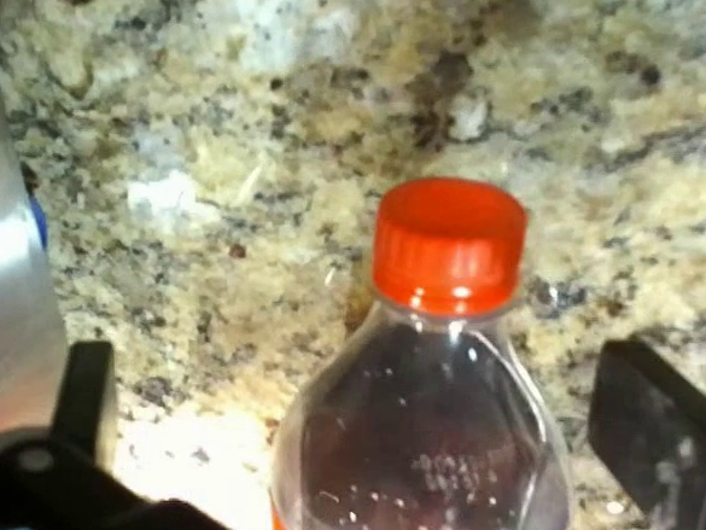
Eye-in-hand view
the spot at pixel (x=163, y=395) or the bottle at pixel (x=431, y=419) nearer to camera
The bottle at pixel (x=431, y=419)
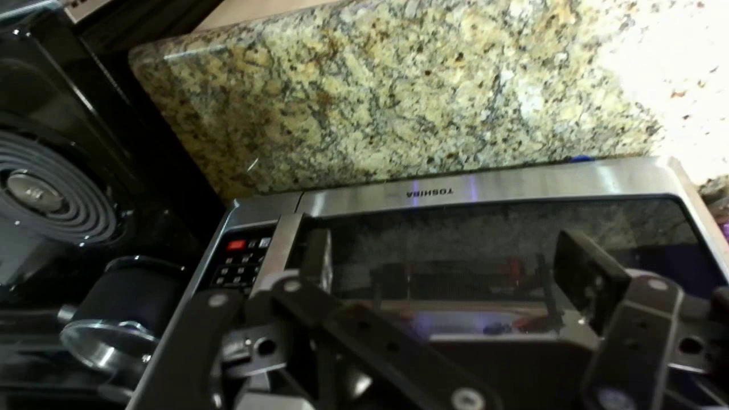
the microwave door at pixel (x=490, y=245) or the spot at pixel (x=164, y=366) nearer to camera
The spot at pixel (x=164, y=366)
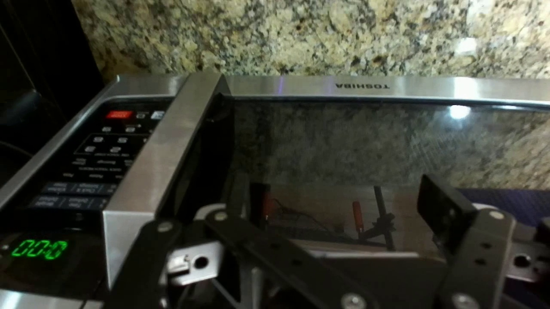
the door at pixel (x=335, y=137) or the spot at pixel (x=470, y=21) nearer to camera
The door at pixel (x=335, y=137)
